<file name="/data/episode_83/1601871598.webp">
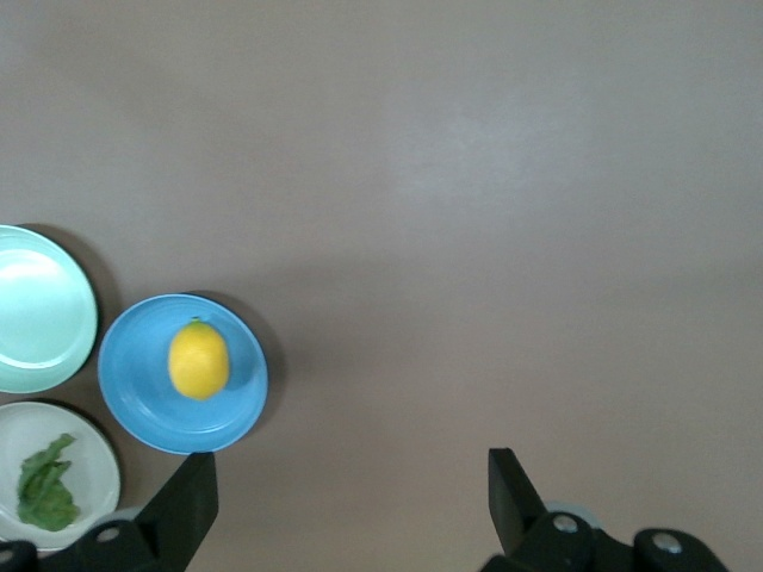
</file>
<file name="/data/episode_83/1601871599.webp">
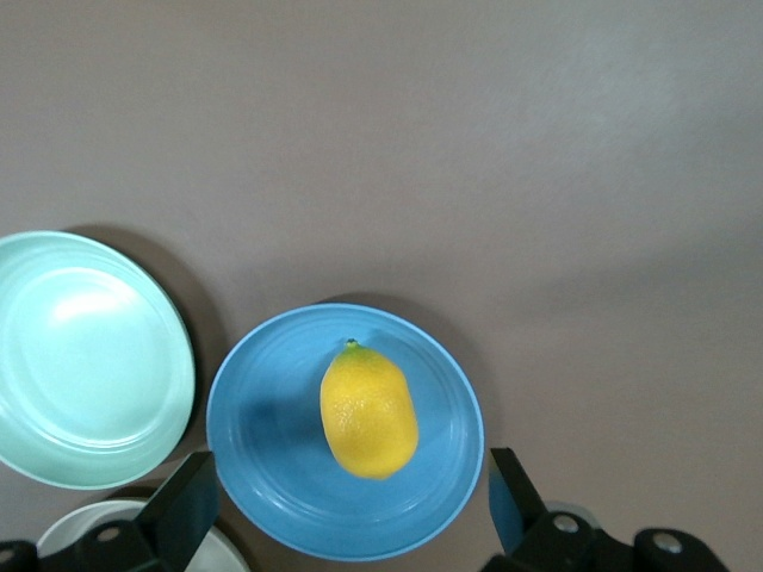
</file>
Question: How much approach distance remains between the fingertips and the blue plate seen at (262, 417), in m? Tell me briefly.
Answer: 0.166 metres from the fingertips.

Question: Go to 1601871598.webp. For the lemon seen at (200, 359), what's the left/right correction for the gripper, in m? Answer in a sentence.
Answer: That's 0.183 metres to the left.

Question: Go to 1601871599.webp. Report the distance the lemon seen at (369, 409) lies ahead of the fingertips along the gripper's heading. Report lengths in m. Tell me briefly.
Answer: About 0.107 metres along the axis.

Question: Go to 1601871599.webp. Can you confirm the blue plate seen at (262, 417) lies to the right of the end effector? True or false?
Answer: false

